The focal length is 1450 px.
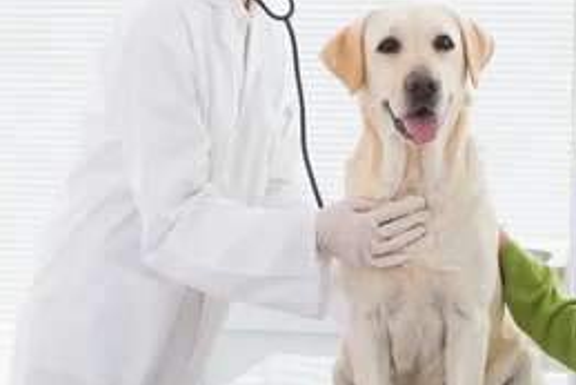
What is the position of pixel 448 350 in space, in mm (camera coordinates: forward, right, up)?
(1628, 179, -177)

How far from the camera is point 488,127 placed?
12.2 feet

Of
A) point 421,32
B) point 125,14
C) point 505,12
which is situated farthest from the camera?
point 505,12

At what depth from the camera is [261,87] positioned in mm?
2066

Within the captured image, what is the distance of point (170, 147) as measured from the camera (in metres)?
1.80

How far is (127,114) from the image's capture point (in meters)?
1.84

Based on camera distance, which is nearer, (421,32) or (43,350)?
(421,32)

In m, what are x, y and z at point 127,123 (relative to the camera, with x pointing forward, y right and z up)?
(1.84, -0.20, 0.09)

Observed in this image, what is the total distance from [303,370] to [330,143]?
58.3 inches

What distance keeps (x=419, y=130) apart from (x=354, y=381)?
1.07 feet

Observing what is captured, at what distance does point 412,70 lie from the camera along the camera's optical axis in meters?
1.56

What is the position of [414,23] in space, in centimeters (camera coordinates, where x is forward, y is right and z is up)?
(159, 14, 19)

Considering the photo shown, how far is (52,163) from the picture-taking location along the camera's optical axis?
4.02 m

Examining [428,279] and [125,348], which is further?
[125,348]

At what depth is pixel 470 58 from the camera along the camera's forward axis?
163cm

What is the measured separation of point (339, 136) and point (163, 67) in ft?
6.36

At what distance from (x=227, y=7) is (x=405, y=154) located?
1.45ft

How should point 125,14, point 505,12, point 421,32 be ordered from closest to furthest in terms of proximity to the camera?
point 421,32 → point 125,14 → point 505,12

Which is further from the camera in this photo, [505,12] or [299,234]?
[505,12]

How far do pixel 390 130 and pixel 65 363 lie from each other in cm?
67

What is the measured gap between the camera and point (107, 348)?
79.4 inches

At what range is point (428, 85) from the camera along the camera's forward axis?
5.13ft

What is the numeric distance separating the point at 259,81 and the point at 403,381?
55 cm
